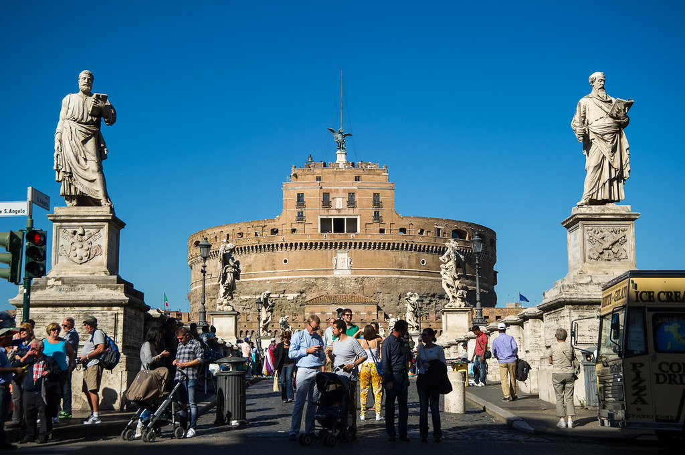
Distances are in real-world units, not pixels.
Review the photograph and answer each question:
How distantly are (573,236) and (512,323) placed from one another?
10.7ft

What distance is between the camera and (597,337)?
11281 millimetres

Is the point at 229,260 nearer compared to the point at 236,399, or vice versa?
the point at 236,399

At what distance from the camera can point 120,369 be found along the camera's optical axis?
10.8m

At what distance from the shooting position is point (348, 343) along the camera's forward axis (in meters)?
10.2

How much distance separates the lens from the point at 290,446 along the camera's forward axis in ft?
29.2

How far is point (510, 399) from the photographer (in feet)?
44.2

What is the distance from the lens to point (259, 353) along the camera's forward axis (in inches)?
1172

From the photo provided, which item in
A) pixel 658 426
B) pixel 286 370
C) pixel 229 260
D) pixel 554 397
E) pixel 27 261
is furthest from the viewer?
pixel 229 260

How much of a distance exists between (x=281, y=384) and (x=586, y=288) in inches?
251

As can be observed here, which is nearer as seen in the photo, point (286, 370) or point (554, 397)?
point (554, 397)

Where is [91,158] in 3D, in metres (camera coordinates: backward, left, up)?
(-11.33, 3.46, 0.96)

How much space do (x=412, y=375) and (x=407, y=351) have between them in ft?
58.1

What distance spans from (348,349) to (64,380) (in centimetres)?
336

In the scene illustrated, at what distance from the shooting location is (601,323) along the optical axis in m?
9.66

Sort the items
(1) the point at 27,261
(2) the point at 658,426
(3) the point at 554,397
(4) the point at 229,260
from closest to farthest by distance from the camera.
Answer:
(2) the point at 658,426 < (1) the point at 27,261 < (3) the point at 554,397 < (4) the point at 229,260

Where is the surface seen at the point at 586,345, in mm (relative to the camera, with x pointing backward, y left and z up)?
(-11258, -3353, -1624)

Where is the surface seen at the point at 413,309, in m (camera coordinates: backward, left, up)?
(-39.06, -3.36, -3.92)

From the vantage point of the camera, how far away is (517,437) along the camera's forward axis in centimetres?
970

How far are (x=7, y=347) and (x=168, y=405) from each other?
1937 mm

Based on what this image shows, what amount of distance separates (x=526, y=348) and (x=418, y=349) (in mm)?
4363

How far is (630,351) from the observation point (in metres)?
8.63
